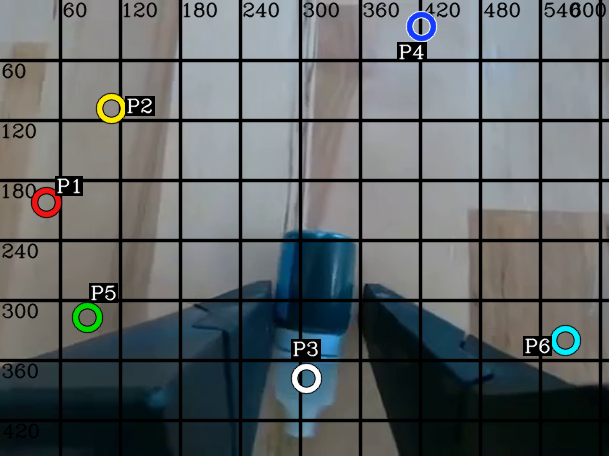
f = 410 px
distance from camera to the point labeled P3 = 8.0 centimetres
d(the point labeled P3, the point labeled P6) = 6.0 centimetres
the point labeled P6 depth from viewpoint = 9.4 centimetres
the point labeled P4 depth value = 10.6 centimetres
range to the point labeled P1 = 10.4 centimetres
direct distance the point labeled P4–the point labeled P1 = 10.8 centimetres
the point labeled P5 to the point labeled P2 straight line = 5.5 centimetres
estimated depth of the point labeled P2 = 10.7 centimetres
